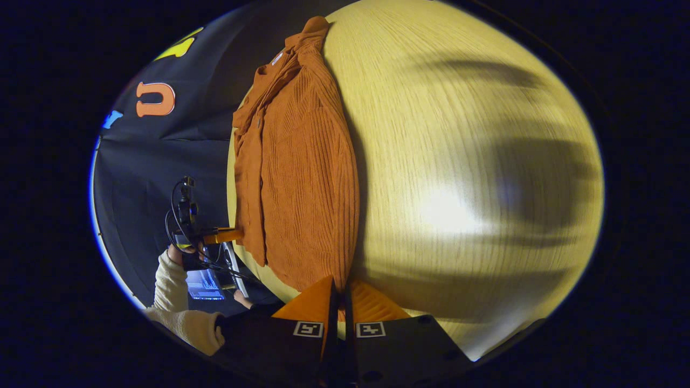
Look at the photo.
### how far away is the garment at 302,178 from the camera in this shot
Roughly 16.9 cm.

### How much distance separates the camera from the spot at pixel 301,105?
Roughly 16.6 cm.

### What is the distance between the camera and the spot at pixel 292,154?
Roughly 18.2 cm.

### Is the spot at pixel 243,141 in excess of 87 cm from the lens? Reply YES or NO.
NO.

